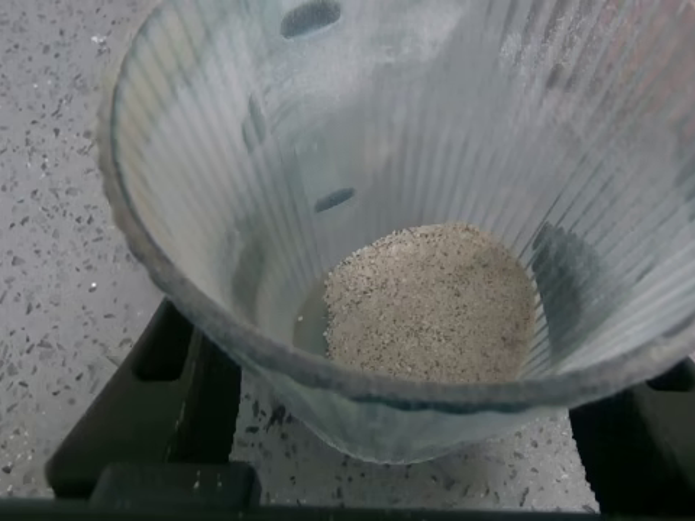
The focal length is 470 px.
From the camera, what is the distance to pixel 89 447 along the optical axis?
0.067 meters

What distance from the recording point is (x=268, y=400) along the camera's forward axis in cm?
15.1

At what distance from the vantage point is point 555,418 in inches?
5.95

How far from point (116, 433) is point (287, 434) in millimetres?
84

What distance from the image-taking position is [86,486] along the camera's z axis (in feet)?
0.208

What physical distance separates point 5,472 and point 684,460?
17.0cm

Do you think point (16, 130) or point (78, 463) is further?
point (16, 130)

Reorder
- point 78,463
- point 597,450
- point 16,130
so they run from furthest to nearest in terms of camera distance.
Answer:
point 16,130, point 597,450, point 78,463

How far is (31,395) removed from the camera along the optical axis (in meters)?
0.149

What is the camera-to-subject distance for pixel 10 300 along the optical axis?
16.4cm

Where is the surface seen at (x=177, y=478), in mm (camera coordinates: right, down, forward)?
(-22, 28, 60)

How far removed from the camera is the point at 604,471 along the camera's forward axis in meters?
0.085

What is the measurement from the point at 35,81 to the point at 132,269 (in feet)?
0.367

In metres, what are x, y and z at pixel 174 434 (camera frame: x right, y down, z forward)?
(-0.026, 0.026, 0.069)

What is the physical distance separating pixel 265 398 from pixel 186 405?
0.264 feet

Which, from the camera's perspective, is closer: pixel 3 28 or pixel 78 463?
pixel 78 463

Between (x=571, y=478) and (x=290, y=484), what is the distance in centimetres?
8.7

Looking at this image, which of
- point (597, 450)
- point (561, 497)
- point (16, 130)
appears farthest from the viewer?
point (16, 130)

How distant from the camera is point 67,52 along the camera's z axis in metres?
0.219

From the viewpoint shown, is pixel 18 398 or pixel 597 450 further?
pixel 18 398

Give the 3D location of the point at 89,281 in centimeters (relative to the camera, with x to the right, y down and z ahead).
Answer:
(-9.2, 0.8, 16.8)

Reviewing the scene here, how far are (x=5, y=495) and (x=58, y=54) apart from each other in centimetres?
18.8

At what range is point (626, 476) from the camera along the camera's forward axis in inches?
3.07
